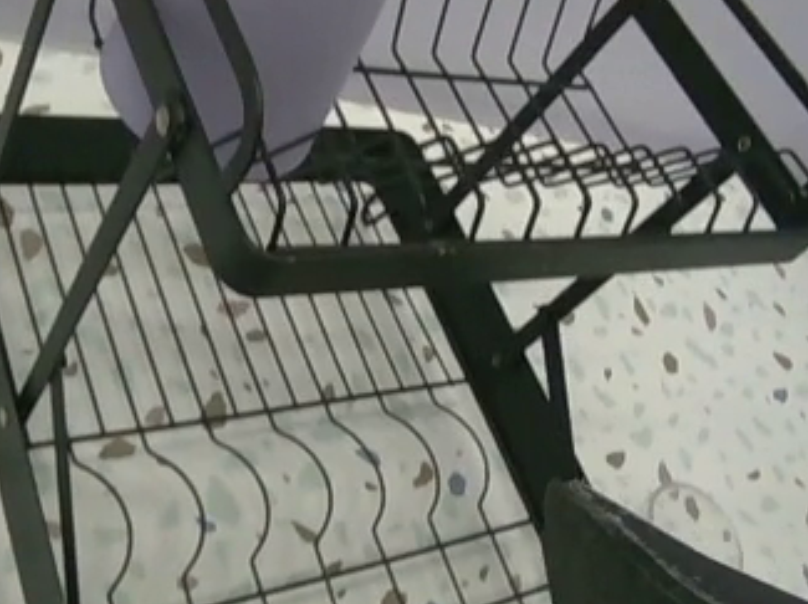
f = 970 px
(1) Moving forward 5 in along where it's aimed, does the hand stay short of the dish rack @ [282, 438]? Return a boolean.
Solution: True
